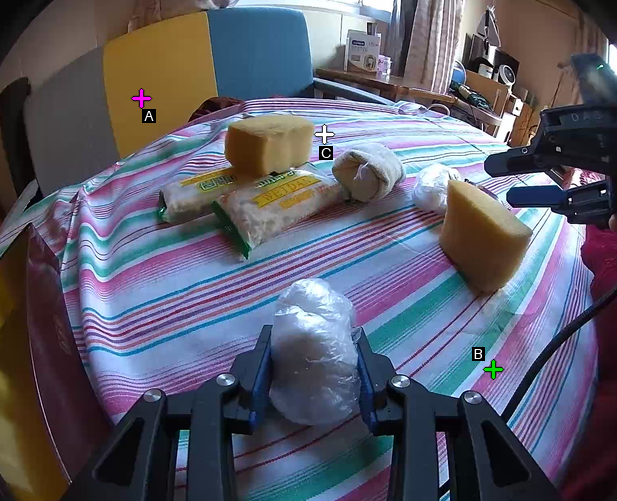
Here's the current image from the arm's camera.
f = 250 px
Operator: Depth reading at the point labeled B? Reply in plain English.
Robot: Maybe 105 mm.
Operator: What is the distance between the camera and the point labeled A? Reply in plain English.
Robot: It's about 552 mm away.
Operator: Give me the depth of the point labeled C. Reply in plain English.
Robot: Close to 332 mm.
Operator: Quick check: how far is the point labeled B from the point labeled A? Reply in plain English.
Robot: Best guess: 978 mm.
